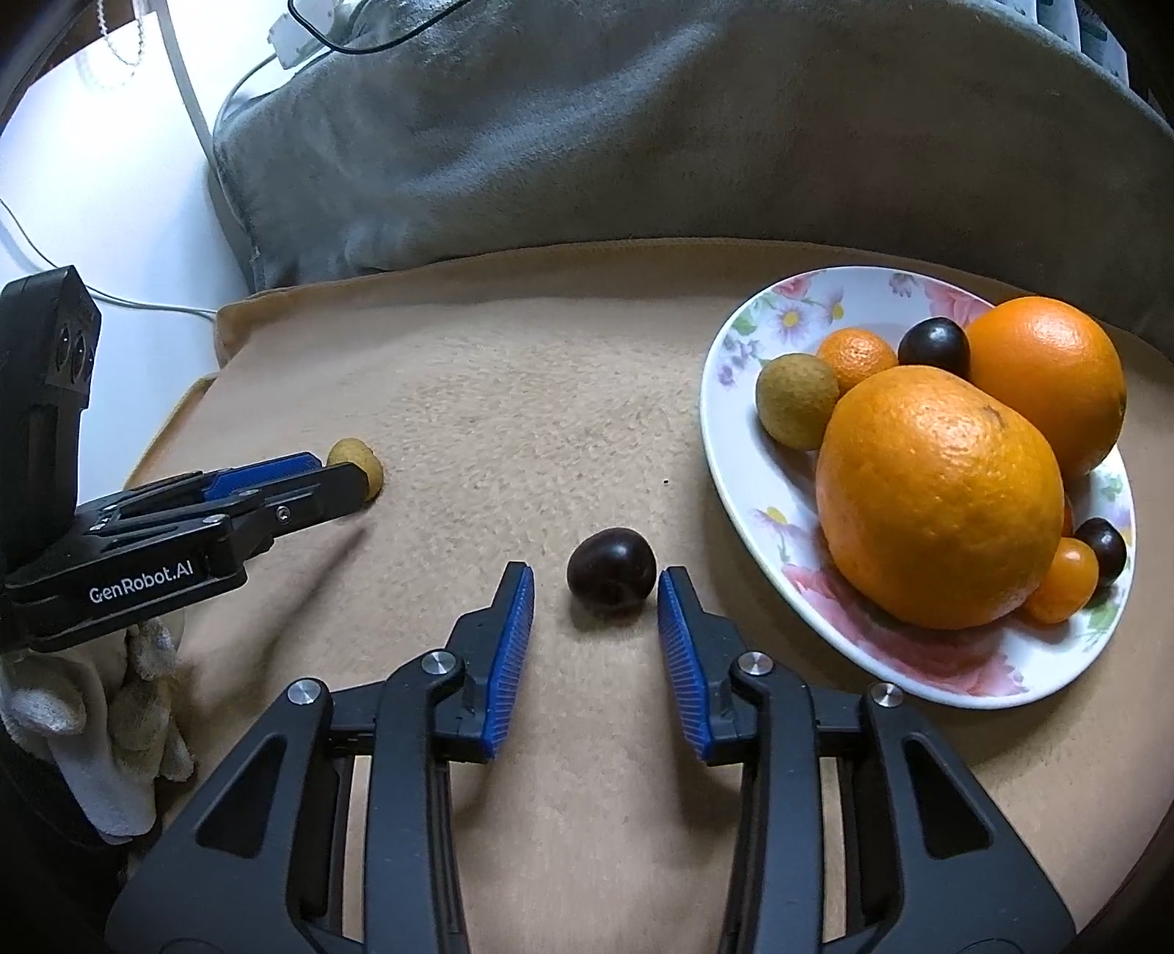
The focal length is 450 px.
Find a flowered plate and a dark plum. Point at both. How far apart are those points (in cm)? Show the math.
Flowered plate: pixel (927, 657), depth ≈ 7.8 cm
Dark plum: pixel (613, 564), depth ≈ 11.7 cm
Difference in the image plane ≈ 7.6 cm
Depth difference = 11.7 - 7.8 = 3.9 cm
Straight-line distance = √(difference in the image plane² + depth difference²) = √(7.6² + 3.9²) = 8.5 cm
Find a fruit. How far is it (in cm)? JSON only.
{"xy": [939, 492], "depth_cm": 6.6}
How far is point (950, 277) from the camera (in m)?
0.17
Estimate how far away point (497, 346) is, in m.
0.21
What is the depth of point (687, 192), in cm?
18.4
